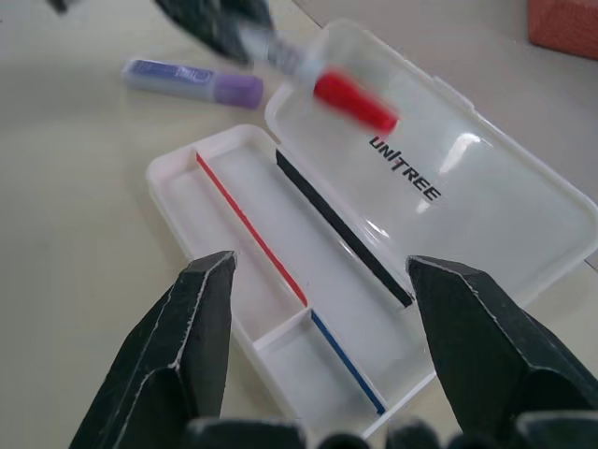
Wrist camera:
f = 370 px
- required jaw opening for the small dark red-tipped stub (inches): 0.4
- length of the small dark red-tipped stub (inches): 1.4
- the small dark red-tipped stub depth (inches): 5.9
